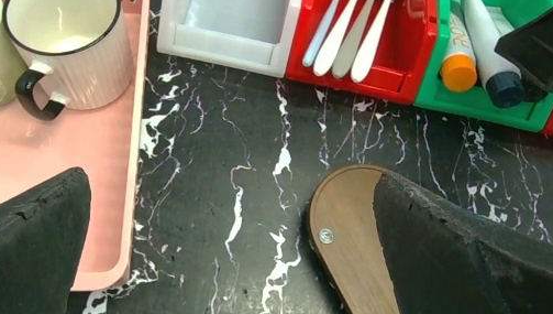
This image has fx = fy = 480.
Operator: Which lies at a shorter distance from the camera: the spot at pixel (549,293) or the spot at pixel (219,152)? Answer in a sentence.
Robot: It's the spot at pixel (549,293).
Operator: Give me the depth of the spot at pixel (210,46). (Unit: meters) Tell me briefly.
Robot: 0.416 meters.
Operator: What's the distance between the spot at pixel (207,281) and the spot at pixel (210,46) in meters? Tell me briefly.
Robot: About 0.199 meters apart.
